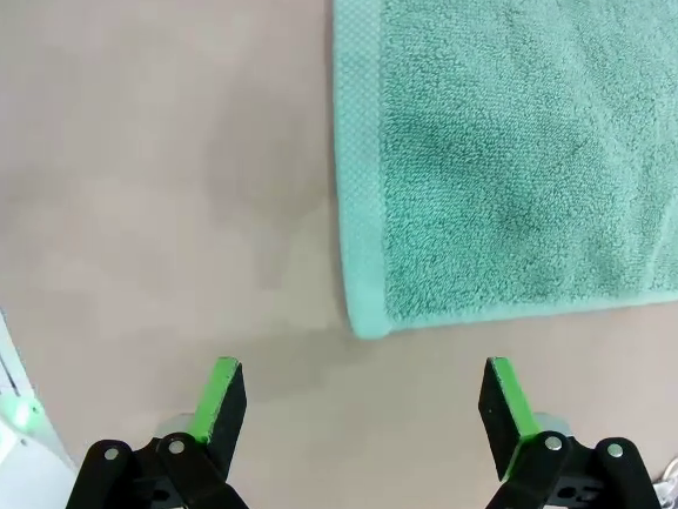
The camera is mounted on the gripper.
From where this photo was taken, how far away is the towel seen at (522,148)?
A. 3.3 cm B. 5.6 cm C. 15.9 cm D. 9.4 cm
C
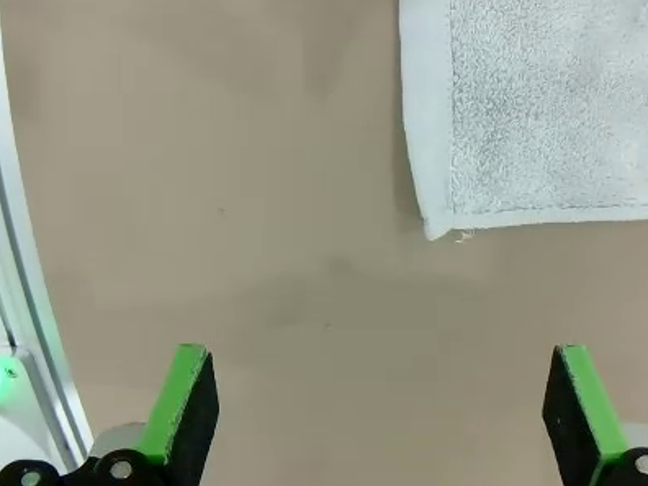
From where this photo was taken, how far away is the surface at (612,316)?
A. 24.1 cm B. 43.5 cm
A
